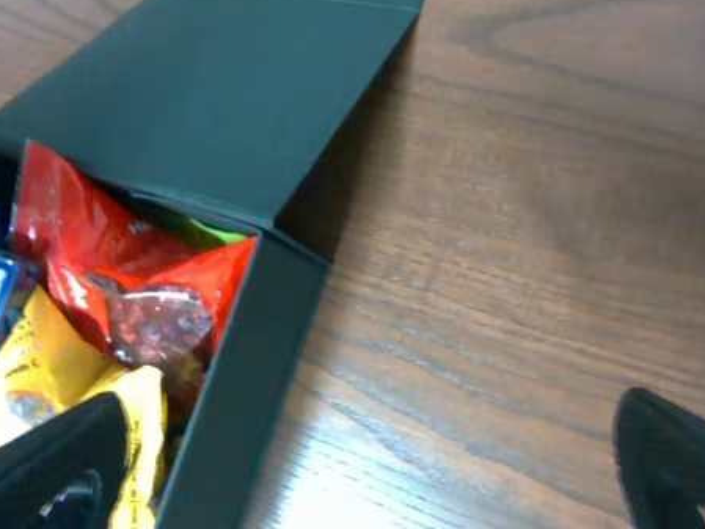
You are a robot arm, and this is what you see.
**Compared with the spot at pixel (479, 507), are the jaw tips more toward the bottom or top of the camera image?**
The jaw tips are closer to the top edge than the spot at pixel (479, 507).

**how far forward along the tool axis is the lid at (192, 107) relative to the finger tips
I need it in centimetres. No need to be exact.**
Still 21 centimetres.

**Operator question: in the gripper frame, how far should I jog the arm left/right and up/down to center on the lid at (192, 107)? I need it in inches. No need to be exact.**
The gripper should go 4 inches left and 1 inch up.

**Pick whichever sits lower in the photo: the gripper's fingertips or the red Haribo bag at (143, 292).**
The gripper's fingertips are lower in the photo.

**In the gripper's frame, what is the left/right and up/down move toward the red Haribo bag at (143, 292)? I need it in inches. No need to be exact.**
Go 4 inches left and 2 inches down.

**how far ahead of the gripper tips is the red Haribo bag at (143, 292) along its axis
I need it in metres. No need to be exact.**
0.14 metres along the approach axis.

